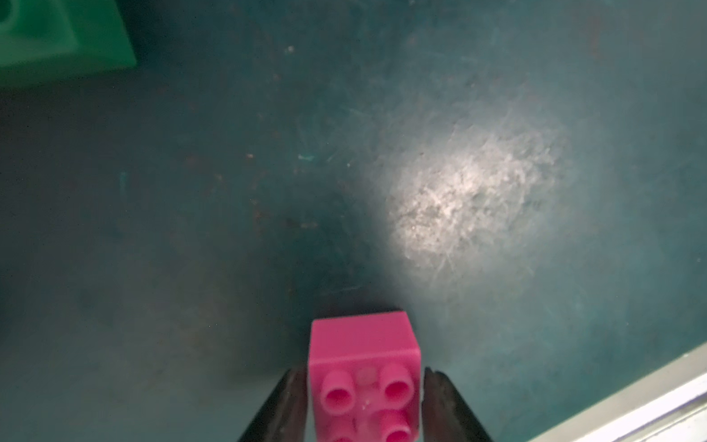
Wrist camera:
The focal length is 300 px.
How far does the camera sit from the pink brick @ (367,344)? ~81 mm
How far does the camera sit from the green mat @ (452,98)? ~81 mm
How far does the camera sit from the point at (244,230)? ~89 mm
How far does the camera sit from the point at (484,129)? ~84 mm
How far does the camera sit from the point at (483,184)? ~88 mm
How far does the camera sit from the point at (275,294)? ~96 mm
